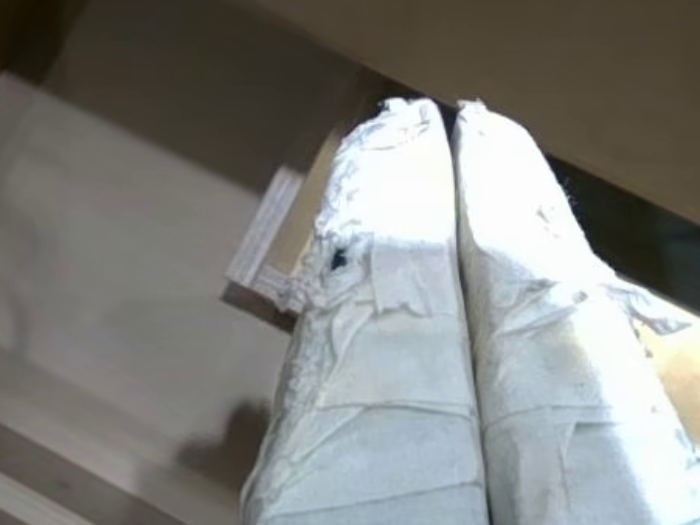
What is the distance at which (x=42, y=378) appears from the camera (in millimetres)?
733

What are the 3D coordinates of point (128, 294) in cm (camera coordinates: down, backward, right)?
(2.3, -73.8, -16.2)

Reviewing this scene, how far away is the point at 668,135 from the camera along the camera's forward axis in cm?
44.4

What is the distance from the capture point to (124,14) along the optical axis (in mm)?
757

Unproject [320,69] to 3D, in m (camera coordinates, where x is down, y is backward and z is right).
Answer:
(-0.145, -0.749, -0.023)

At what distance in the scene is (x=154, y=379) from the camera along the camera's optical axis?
2.404 feet

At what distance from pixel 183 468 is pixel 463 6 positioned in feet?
1.419

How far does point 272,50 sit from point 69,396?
0.963 feet

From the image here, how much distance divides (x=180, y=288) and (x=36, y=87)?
187 millimetres

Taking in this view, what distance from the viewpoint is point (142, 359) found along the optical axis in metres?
0.734

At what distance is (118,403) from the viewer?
2.400 ft

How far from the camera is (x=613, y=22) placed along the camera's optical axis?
36.7 centimetres

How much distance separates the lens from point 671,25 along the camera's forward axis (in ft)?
1.147

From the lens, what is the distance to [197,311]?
737 mm

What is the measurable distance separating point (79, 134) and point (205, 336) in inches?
6.98

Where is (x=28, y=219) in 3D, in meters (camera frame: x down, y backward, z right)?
(-0.032, -0.743, -0.237)

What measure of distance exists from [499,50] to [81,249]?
407 mm

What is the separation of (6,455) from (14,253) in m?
0.158
